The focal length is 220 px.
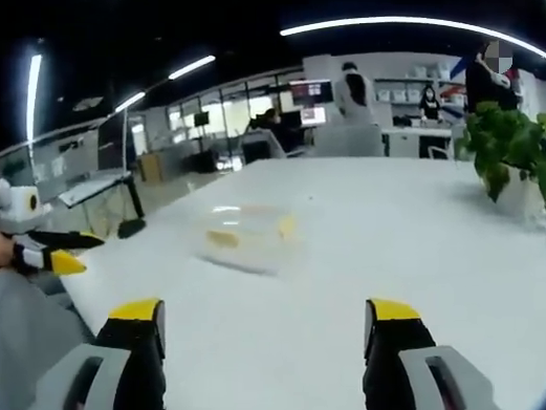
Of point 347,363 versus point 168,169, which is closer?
point 347,363

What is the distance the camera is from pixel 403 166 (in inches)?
33.60

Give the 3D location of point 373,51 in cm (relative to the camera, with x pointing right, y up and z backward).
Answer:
(247.1, 361.6, -398.9)

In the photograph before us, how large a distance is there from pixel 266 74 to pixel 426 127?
3.907m

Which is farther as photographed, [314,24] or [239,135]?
[239,135]

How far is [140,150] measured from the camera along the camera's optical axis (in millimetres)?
4700

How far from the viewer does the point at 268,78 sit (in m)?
4.943

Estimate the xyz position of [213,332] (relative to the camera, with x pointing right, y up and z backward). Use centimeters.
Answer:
(-7.5, -16.6, -24.6)

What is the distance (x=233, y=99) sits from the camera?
5161 millimetres

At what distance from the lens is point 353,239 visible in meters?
0.410

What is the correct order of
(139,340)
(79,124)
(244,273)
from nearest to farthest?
1. (139,340)
2. (244,273)
3. (79,124)

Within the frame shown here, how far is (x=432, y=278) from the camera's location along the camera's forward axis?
0.264 meters

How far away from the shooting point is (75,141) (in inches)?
141.19

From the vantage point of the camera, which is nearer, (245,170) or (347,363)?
(347,363)

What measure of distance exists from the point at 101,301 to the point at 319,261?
1.326ft

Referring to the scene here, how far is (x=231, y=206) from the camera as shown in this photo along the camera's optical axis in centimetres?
67.3

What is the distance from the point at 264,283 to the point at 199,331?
0.414ft

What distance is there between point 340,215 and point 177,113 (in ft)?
18.781

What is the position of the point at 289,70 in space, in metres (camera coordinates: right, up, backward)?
(0.454, 3.324, -4.799)

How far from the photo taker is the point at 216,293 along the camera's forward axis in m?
0.319

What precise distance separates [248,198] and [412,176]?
0.602 metres

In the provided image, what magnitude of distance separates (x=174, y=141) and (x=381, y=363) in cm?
584.5

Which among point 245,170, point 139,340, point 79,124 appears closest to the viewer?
point 139,340
